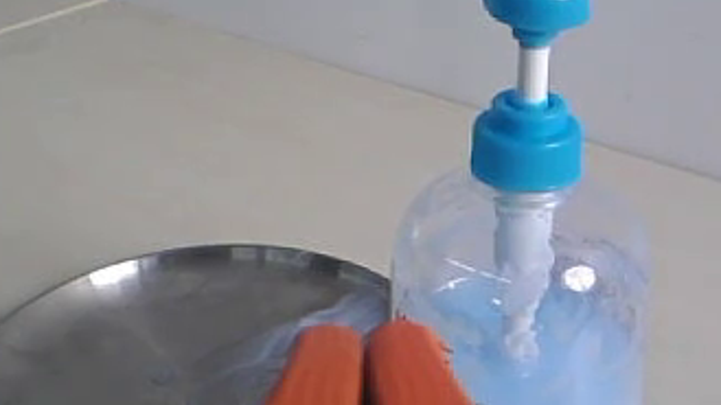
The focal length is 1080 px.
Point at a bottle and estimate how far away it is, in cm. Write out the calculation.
Pixel: (520, 259)
Opposite edges: (396, 247), (645, 258)
Size in pixels = √((645 - 396)² + (258 - 247)²) = 249 px
True size ≈ 8.5 cm
Distance = focal length × true size / size in pixels = 1080 × 8.5 / 249 = 36.9 cm
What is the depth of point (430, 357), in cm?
10.5
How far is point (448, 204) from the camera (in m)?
0.363
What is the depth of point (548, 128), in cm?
34.1
